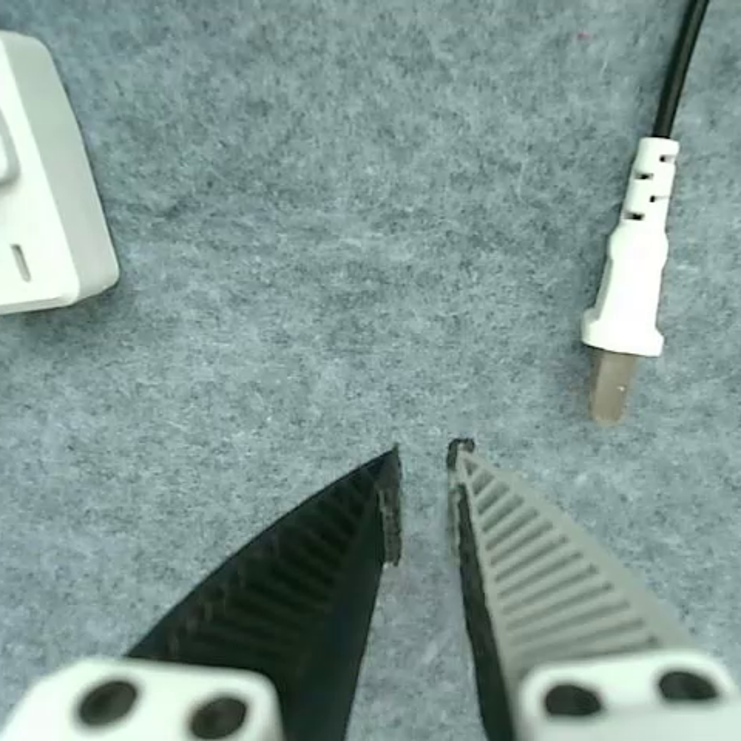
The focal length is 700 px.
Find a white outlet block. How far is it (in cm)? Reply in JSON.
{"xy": [6, 186], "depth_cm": 12.3}
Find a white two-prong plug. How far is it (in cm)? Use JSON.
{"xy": [632, 278], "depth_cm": 12.6}
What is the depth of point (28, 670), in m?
0.198
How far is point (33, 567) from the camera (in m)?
0.183
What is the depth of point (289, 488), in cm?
16.8
